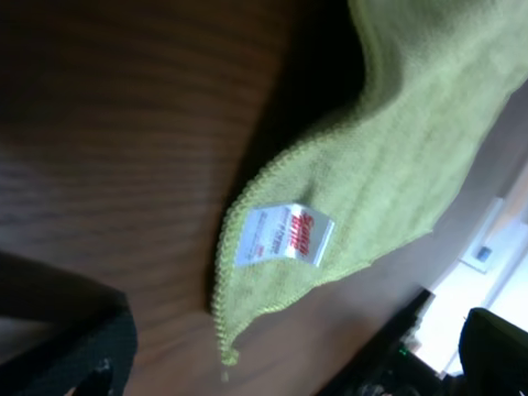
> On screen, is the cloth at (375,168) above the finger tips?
Yes.
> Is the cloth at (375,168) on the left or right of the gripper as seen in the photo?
Right.
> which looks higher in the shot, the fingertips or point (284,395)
The fingertips.
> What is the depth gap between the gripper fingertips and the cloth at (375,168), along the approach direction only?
9 cm.
